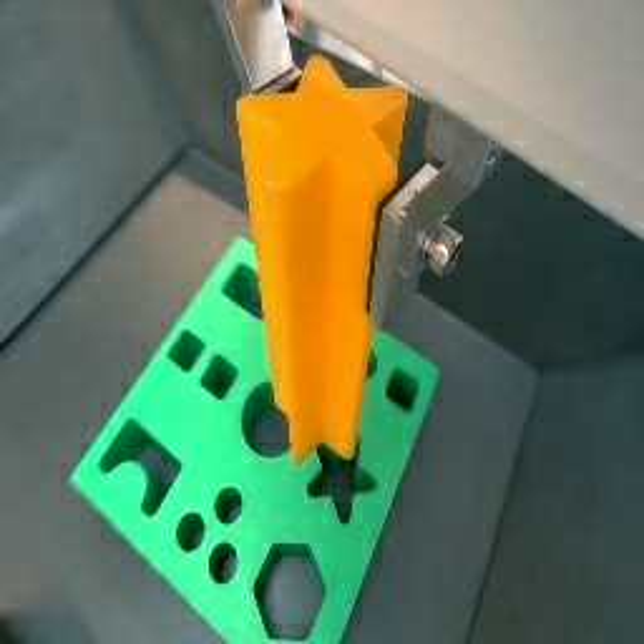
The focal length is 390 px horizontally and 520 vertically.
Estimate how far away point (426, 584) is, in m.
0.33
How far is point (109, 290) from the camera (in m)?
0.45
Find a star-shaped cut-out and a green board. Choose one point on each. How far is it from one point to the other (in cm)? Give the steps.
Star-shaped cut-out: pixel (340, 479), depth ≈ 36.1 cm
Green board: pixel (194, 469), depth ≈ 32.1 cm
Difference across the image ≈ 12.4 cm
Depth difference = 36.1 - 32.1 = 4.0 cm
Straight-line distance = √(difference across the image² + depth difference²) = √(12.4² + 4.0²) = 13.0 cm
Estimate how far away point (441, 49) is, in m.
0.07
